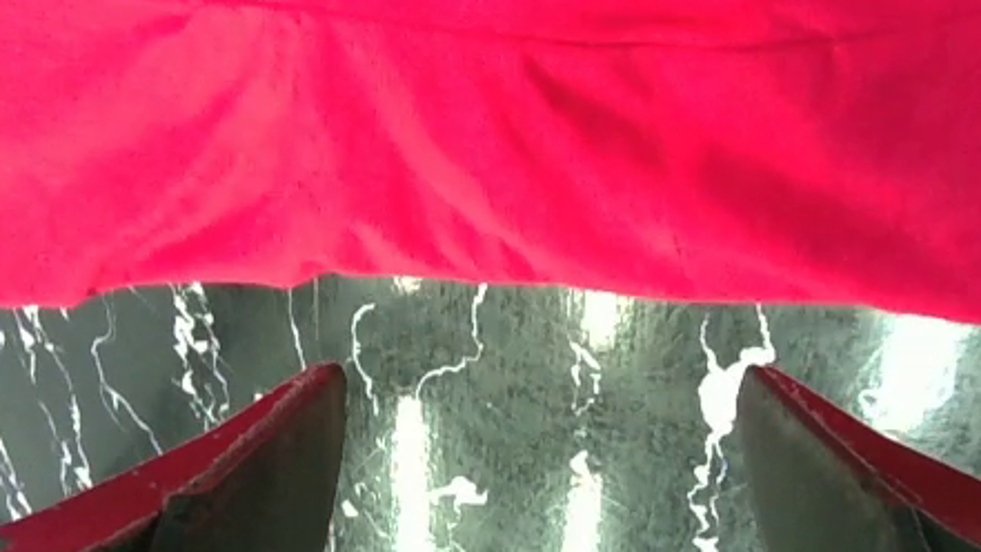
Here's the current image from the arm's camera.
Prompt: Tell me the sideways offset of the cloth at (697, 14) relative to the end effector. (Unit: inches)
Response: 1.2 inches right

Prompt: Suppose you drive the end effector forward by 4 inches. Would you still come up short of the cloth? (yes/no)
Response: no

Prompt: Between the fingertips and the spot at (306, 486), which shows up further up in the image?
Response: the fingertips

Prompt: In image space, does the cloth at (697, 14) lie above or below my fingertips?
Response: above

